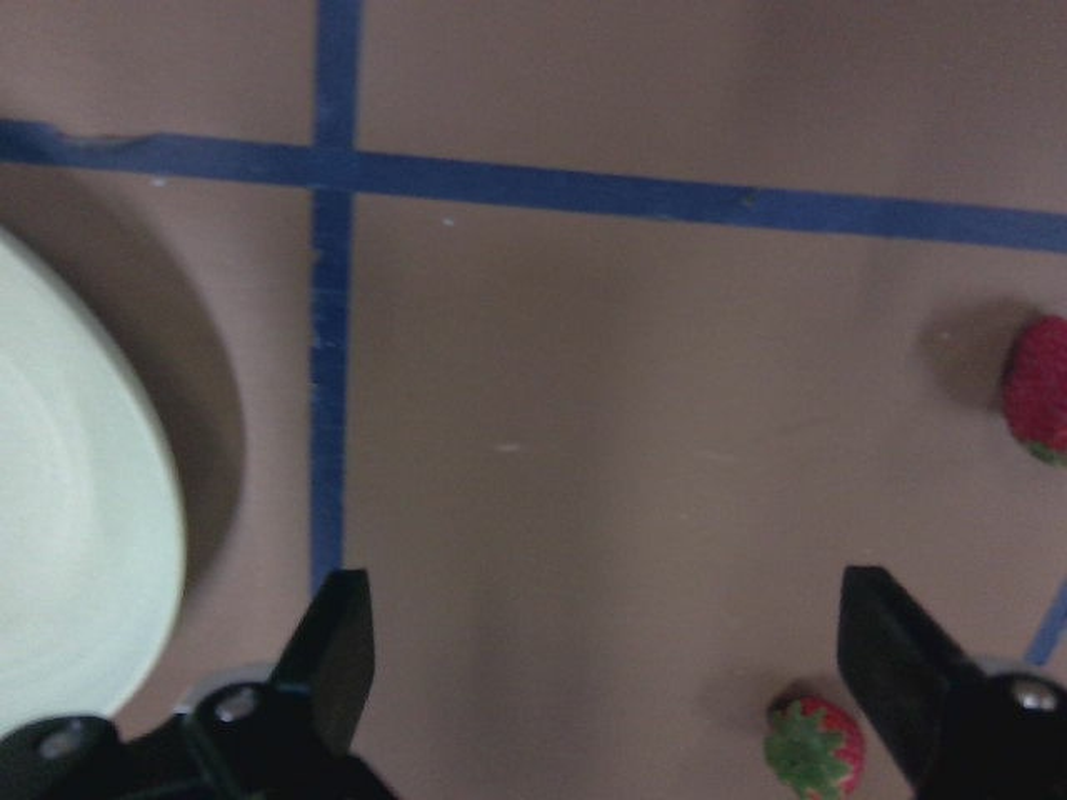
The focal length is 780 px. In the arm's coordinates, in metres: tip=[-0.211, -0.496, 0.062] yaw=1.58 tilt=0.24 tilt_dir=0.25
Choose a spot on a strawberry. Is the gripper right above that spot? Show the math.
Strawberry: at (812, 749)
Where the gripper would land: (577, 437)
Gap right in the image ~ 0.074 m
Gap up in the image ~ -0.109 m
Image right, in the arm's axes = (cos(yaw), sin(yaw)) = (cos(1.58), sin(1.58)) = (-0.009, 1.000)
Image up, in the arm's axes = (-sin(yaw), cos(yaw)) = (-1.000, -0.009)
Move = gap right * image right + gap up * image up = 0.074 * (-0.009, 1.000) + (-0.109) * (-1.000, -0.009) = (0.108, 0.075) m
Goal = tip + move = (-0.211, -0.496) + (0.108, 0.075) = (-0.103, -0.421) m
Distance to move = sqrt(0.108**2 + 0.075**2) = 0.131 m
Lined up (within 0.02 m)? 0.131 >= 0.02, so no
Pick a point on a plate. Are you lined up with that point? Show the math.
Plate: at (90, 499)
Where the gripper would land: (577, 437)
Gap right in the image ~ -0.130 m
Gap up in the image ~ -0.007 m
Image right, in the arm's axes = (cos(yaw), sin(yaw)) = (cos(1.58), sin(1.58)) = (-0.009, 1.000)
Image up, in the arm's axes = (-sin(yaw), cos(yaw)) = (-1.000, -0.009)
Move = gap right * image right + gap up * image up = -0.130 * (-0.009, 1.000) + (-0.007) * (-1.000, -0.009) = (0.008, -0.130) m
Goal = tip + move = (-0.211, -0.496) + (0.008, -0.130) = (-0.203, -0.626) m
Distance to move = sqrt(0.008**2 + (-0.130)**2) = 0.130 m
Lined up (within 0.02 m)? 0.130 >= 0.02, so no
